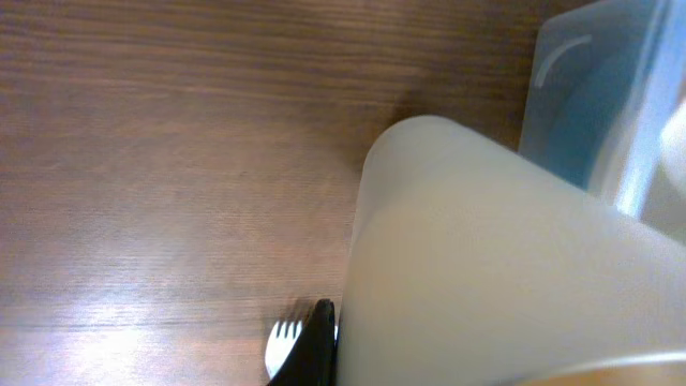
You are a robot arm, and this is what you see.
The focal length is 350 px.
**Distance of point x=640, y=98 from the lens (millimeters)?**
120

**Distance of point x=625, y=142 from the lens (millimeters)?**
126

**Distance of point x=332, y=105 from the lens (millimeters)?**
208

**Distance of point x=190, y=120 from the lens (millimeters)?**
204

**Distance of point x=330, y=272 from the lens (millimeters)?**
246

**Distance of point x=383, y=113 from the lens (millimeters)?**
212

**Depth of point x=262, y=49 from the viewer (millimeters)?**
195

